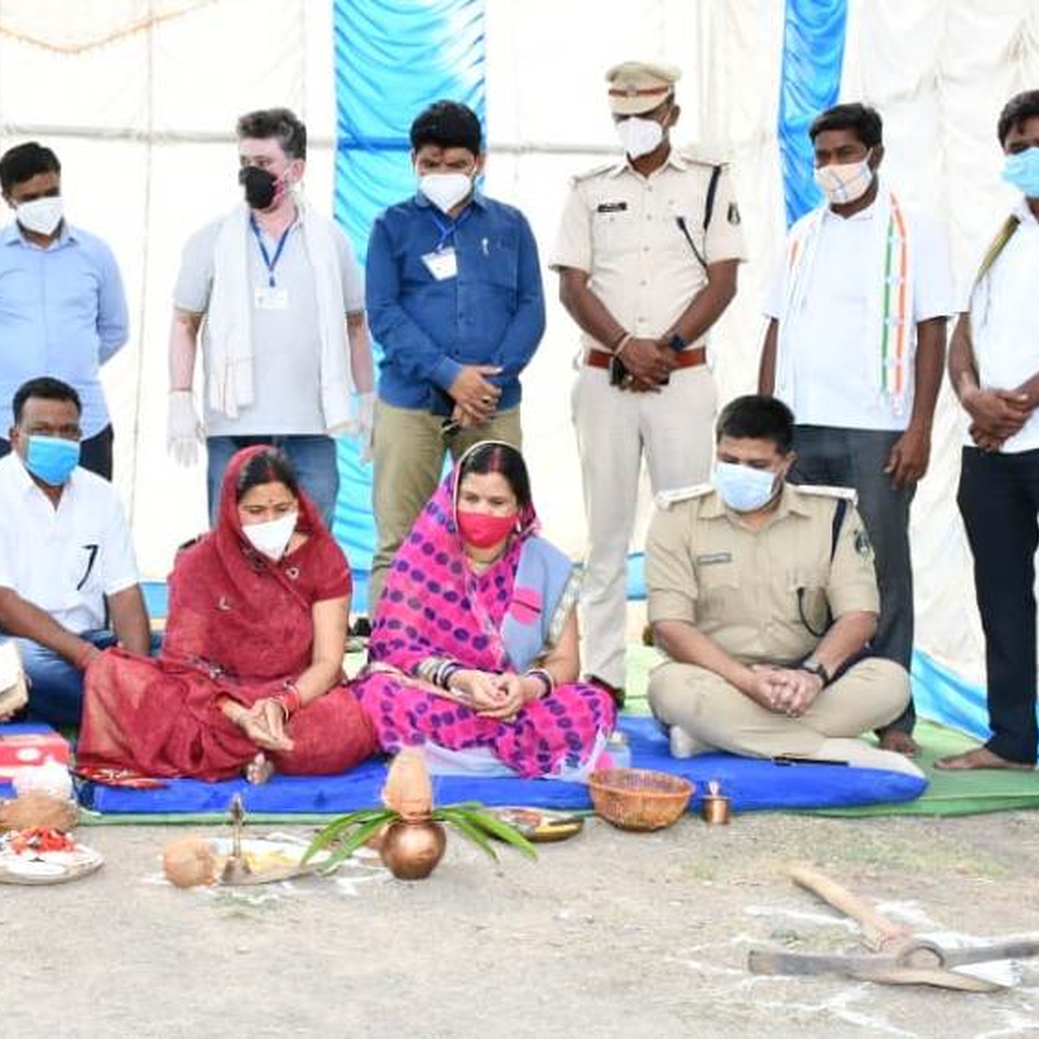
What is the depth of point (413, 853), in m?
3.72
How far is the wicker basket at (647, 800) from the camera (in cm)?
419.9
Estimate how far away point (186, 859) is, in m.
3.63
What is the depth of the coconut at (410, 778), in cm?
370.7
